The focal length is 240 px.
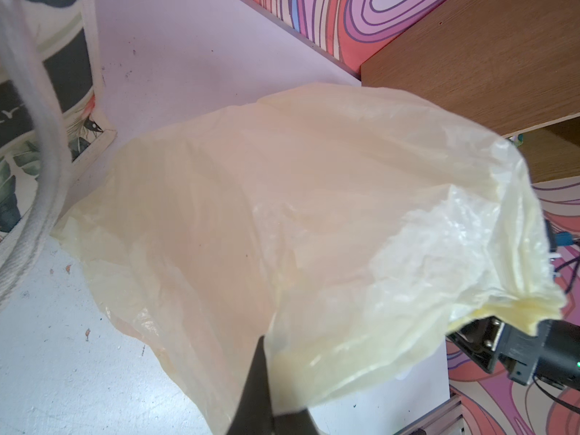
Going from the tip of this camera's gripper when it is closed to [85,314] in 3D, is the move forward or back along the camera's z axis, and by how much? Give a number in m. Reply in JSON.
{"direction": "forward", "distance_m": 0.133}

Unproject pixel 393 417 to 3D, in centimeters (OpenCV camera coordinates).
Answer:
(20.5, 37.3, 51.2)

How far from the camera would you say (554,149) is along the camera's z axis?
1.841 feet

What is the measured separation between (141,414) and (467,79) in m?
0.623

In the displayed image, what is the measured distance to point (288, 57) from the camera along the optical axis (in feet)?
1.471

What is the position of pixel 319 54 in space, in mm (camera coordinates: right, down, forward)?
(58, -316, 505)

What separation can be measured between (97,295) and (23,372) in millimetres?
76

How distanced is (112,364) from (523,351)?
0.396m

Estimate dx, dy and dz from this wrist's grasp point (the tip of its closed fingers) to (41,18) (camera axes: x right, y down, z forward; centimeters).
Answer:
(-10.8, -13.7, 0.9)

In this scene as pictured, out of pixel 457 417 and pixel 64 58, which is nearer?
pixel 64 58

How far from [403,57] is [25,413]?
0.723 meters

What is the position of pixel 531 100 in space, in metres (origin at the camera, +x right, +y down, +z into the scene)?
(0.323, -0.148, 0.355)

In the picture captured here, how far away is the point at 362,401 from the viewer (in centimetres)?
46.0

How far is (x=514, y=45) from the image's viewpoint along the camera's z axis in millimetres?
374

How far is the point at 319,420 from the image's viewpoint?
15.53 inches

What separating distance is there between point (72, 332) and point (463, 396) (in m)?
0.887

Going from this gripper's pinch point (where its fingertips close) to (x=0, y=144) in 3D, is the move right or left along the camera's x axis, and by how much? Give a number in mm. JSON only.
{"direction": "left", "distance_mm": 182}

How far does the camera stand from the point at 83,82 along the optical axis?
0.166 metres

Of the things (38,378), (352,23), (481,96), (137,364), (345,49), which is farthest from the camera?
(345,49)

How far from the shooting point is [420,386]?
0.588 m

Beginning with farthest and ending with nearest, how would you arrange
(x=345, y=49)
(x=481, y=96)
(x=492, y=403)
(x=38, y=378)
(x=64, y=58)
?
(x=492, y=403) > (x=345, y=49) > (x=481, y=96) > (x=38, y=378) > (x=64, y=58)

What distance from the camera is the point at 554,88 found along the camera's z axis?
338mm

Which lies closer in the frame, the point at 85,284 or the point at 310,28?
the point at 85,284

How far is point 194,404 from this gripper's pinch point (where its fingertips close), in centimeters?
26.7

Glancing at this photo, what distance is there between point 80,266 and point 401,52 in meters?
0.635

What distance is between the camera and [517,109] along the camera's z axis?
365 mm

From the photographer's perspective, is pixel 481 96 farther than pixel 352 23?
No
